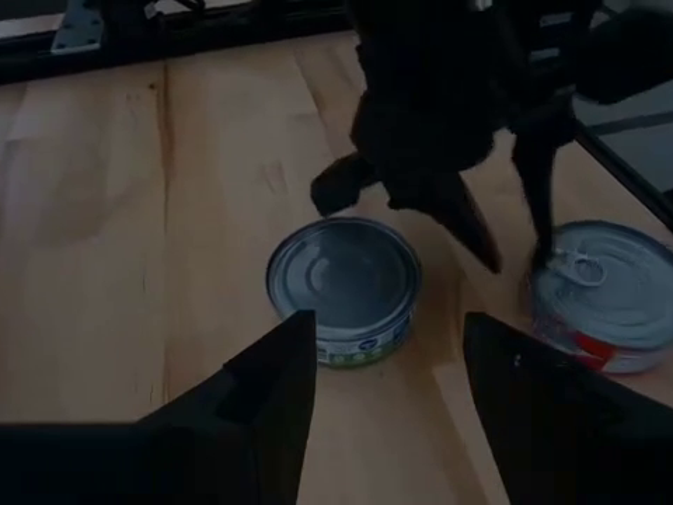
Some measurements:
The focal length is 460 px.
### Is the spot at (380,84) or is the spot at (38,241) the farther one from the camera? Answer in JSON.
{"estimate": "spot at (38,241)"}

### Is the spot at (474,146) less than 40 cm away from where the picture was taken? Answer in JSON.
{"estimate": true}

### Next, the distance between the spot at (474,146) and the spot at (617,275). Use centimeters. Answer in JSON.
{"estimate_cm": 11.6}

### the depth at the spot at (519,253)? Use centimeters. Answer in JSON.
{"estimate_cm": 29.9}

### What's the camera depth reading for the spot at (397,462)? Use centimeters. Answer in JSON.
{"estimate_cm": 21.7}

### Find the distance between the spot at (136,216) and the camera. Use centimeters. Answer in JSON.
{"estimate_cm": 34.3}

